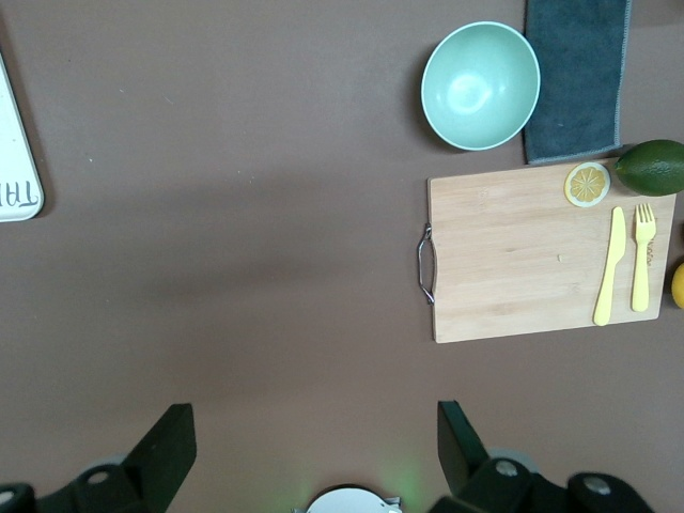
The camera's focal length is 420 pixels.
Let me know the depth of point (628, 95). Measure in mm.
around 512 mm
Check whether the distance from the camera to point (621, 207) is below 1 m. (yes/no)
yes
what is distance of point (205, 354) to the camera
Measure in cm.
around 59.9 cm
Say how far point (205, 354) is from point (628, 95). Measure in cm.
around 66.0 cm
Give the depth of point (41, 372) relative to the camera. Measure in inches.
around 23.5 in
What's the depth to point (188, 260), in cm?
around 55.5 cm
